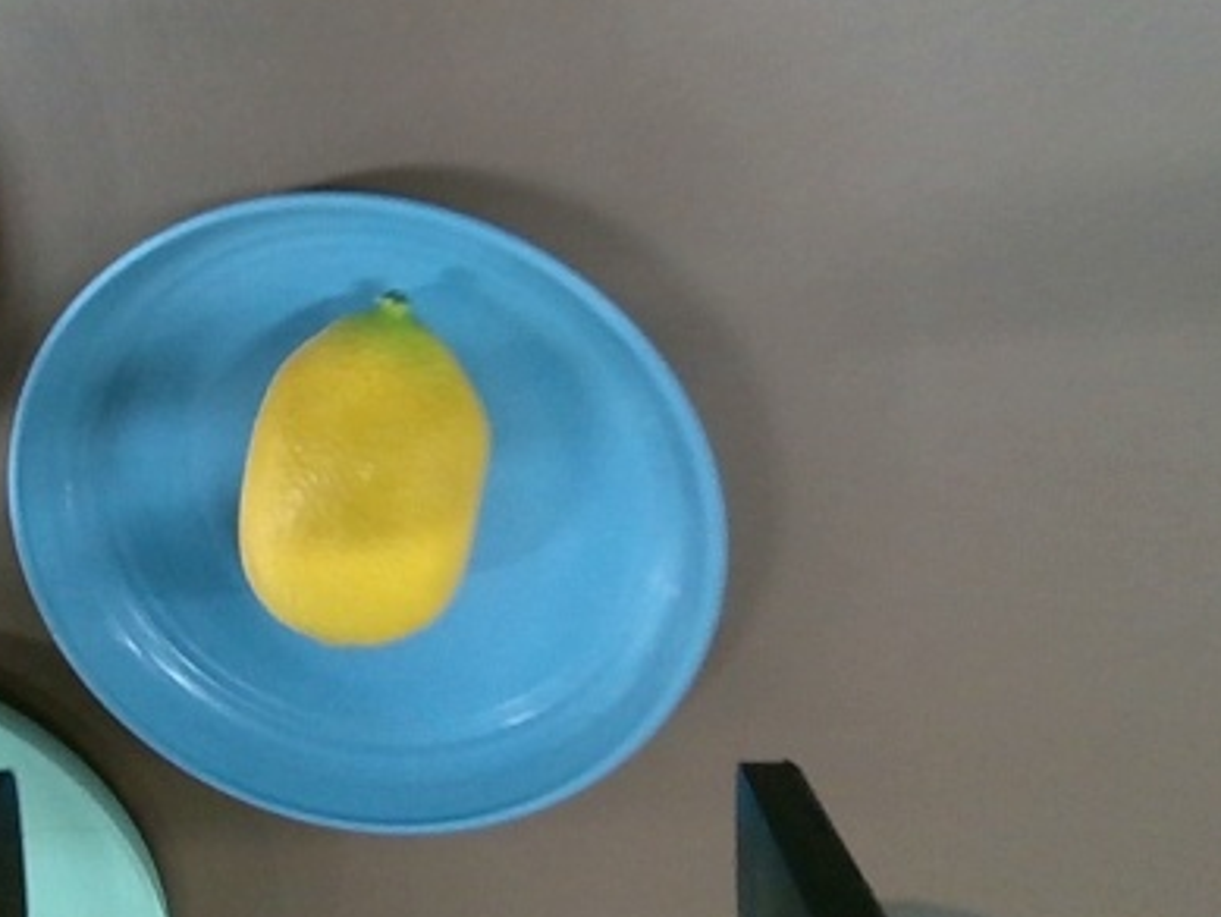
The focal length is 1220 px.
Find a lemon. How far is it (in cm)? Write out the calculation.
Pixel: (368, 475)
Endpoints: (334, 645), (396, 299)
Apparent size = √((396 - 334)² + (645 - 299)²) = 352 px
Physical size ≈ 8.8 cm
Depth = focal length × physical size / apparent size = 1220 × 8.8 / 352 = 30.5 cm
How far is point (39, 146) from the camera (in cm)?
34.2
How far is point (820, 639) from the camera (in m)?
0.359
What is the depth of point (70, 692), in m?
0.406
